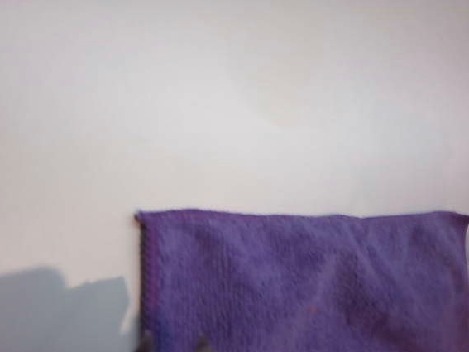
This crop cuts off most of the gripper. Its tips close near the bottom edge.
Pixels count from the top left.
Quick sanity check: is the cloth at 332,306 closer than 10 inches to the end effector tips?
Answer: yes
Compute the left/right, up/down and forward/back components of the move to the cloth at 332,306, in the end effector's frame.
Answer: 2.9 inches right, 2.7 inches down and 3.3 inches forward
